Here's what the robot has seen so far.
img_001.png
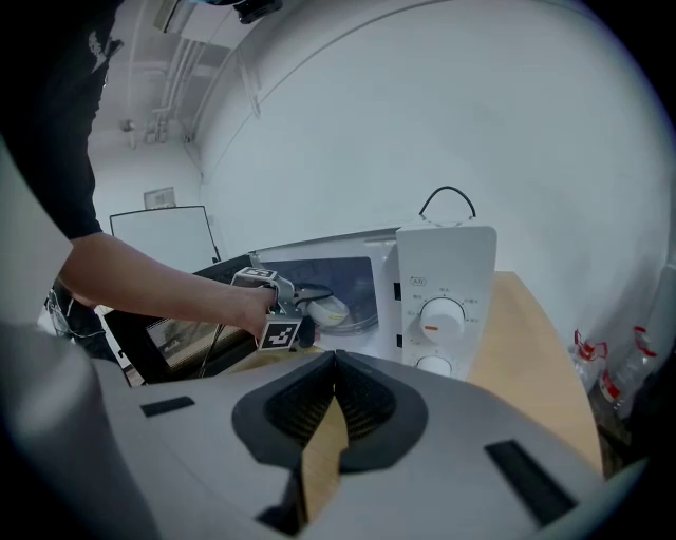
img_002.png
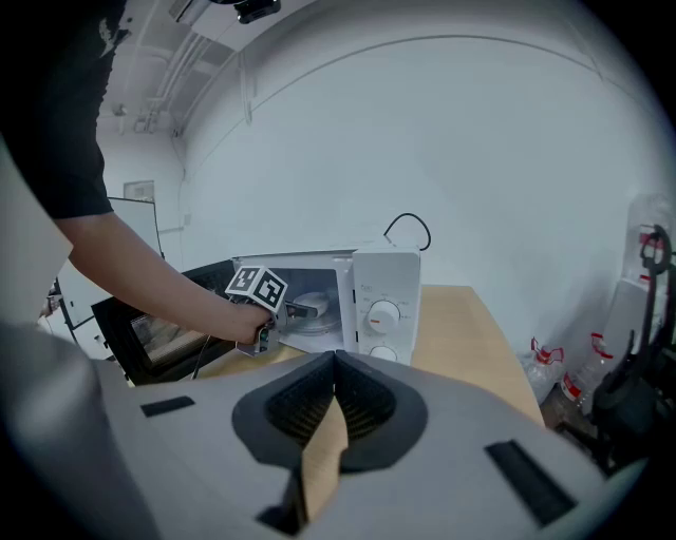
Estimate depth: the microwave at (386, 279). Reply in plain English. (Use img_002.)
Its depth is about 17.8 cm.
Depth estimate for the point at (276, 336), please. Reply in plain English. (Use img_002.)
29.0 cm, roughly.
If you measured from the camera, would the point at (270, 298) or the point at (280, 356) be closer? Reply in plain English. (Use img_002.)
The point at (270, 298) is closest.
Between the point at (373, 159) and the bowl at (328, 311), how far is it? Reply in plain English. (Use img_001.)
They're about 65.0 cm apart.
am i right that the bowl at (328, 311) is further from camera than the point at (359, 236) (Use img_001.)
yes
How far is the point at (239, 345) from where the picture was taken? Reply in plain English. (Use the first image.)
31.9 cm or so.
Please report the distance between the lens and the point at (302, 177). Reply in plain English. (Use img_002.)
I'd estimate 80.3 cm.
